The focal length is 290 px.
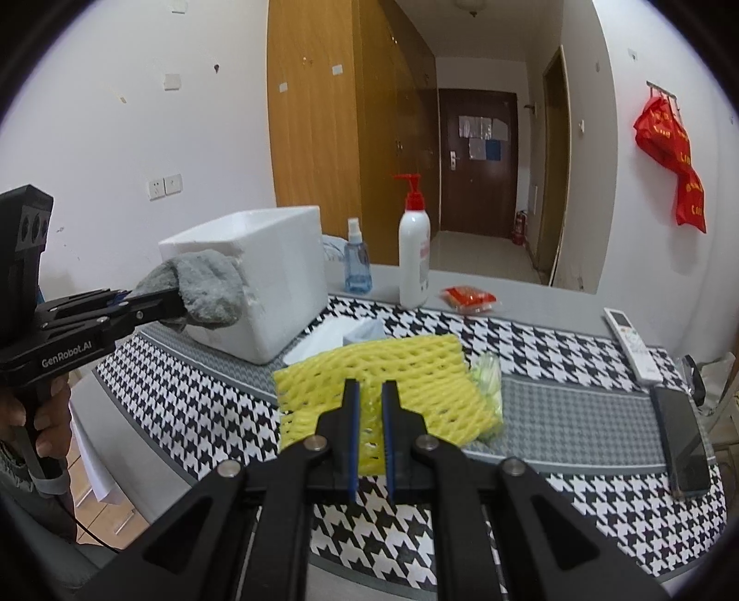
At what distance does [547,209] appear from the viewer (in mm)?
2155

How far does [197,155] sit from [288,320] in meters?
1.233

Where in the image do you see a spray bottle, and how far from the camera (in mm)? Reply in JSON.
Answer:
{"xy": [357, 264], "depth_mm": 467}

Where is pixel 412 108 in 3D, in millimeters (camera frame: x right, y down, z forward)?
(376, -1804, 1986)

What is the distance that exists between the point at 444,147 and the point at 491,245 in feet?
4.737

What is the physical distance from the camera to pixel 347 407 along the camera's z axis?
9.4cm

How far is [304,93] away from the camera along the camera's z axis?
46.96 inches

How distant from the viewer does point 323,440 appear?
75 mm

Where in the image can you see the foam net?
(379, 370)

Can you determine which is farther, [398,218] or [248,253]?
[398,218]

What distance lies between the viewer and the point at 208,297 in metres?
0.148

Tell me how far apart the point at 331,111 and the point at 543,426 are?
1.590 meters

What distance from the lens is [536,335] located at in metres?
0.351

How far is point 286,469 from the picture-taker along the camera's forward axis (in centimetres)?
6.2

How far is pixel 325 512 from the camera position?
175mm

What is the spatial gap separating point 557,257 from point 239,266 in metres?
2.155

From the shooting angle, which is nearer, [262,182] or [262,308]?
[262,308]

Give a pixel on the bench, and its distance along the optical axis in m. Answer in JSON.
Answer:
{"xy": [578, 402], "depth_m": 0.239}

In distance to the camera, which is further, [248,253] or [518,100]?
[518,100]

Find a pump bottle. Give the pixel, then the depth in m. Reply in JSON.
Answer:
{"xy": [414, 250], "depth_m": 0.386}

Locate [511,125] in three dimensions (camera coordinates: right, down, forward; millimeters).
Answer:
(1790, -2389, 2654)
